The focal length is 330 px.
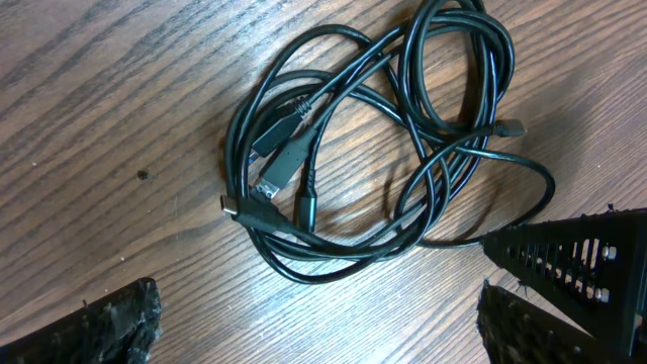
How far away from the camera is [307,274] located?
20.6cm

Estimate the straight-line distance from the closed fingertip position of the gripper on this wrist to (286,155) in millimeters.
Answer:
92

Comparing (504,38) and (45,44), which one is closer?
(45,44)

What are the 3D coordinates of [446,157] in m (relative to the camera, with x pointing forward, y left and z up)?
(0.206, -0.077, 0.016)

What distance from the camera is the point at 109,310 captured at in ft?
0.239

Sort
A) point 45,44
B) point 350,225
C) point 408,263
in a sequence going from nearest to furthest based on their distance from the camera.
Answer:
1. point 45,44
2. point 350,225
3. point 408,263

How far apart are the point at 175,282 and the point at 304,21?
15.5 centimetres

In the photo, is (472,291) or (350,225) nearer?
(350,225)

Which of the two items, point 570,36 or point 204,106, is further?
point 570,36

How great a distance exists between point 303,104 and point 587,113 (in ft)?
0.729

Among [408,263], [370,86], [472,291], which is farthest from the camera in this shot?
[472,291]

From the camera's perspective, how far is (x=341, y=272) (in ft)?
0.662

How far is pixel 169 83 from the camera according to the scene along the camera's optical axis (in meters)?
0.154

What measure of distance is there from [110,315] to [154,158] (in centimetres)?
10.3

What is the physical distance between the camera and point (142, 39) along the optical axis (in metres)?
0.146

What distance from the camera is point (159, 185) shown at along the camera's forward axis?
0.540 feet

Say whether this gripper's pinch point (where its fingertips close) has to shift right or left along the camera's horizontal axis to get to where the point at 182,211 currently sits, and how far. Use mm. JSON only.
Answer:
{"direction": "left", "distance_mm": 74}

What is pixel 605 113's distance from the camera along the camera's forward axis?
25.0 cm

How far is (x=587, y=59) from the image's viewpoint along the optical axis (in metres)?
0.230

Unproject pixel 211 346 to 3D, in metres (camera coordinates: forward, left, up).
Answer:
(0.199, 0.069, -0.100)

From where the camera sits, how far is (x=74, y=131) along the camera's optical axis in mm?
147

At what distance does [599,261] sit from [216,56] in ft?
0.693

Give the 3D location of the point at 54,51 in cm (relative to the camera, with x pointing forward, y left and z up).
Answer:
(13.7, 11.4, 5.5)

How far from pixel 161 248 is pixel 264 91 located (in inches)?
3.88

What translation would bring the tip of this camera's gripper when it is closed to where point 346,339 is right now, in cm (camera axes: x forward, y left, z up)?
(13.5, -1.6, -7.7)

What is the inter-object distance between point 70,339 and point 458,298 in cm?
25.3

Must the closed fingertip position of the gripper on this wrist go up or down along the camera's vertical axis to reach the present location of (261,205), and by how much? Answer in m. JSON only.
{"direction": "up", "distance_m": 0.022}
